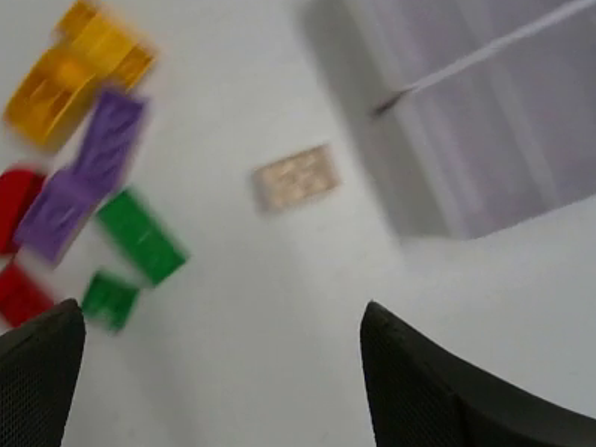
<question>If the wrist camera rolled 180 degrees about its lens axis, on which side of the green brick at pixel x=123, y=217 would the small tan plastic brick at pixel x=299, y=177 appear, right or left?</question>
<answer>left</answer>
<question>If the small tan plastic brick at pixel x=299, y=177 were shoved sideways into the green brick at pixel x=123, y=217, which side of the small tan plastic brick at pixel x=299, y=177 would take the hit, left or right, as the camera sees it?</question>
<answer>left</answer>
